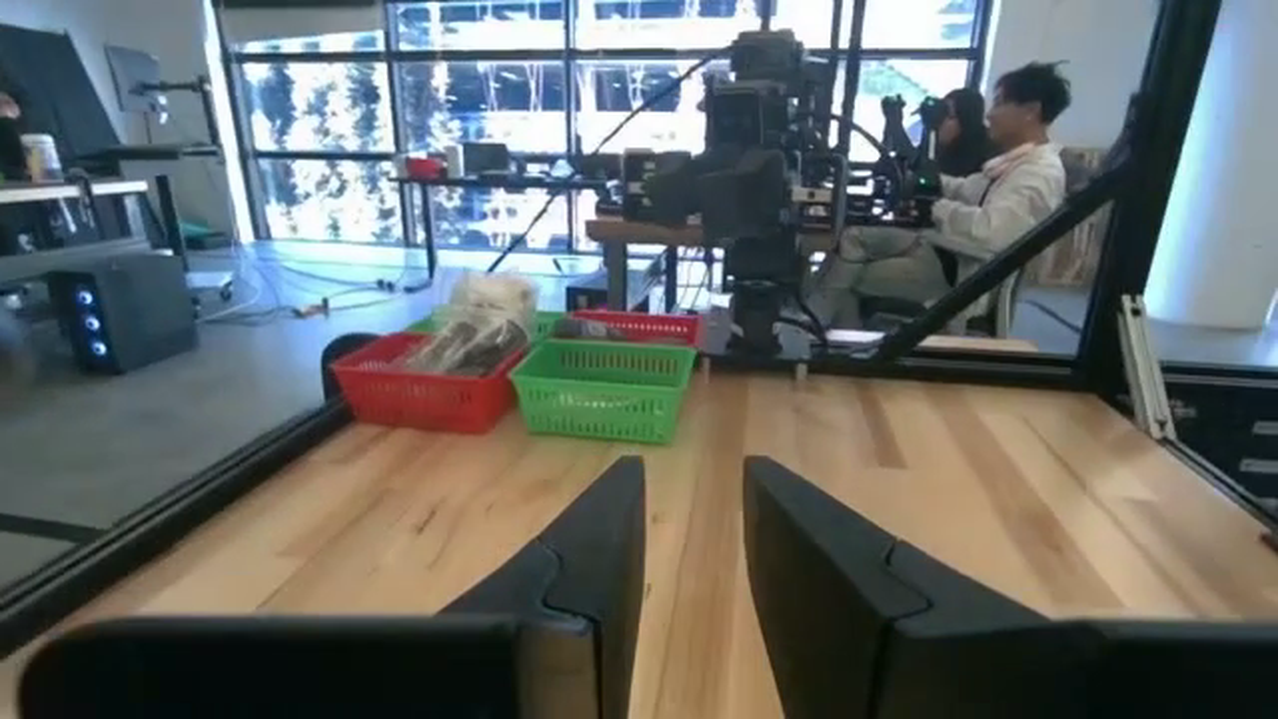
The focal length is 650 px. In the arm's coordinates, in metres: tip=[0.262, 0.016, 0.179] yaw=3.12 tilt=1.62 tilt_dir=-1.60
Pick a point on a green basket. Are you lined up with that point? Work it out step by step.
Green basket: pixel (602, 390)
Spot straight below the gripper: below the picture
Gap right in the picture ~ -0.043 m
Gap up in the picture ~ 0.409 m
Picture right, in the arm's axes = (cos(yaw), sin(yaw)) = (cos(3.12), sin(3.12)) = (-1.000, 0.022)
Picture up, in the arm's axes = (-sin(yaw), cos(yaw)) = (-0.022, -1.000)
Move = gap right * picture right + gap up * picture up = -0.043 * (-1.000, 0.022) + 0.409 * (-0.022, -1.000) = (0.034, -0.410) m
Goal = tip + move = (0.262, 0.016) + (0.034, -0.410) = (0.296, -0.394) m
Distance to move = sqrt(0.034**2 + (-0.410)**2) = 0.411 m
Lined up (within 0.02 m)? 0.411 >= 0.02, so no
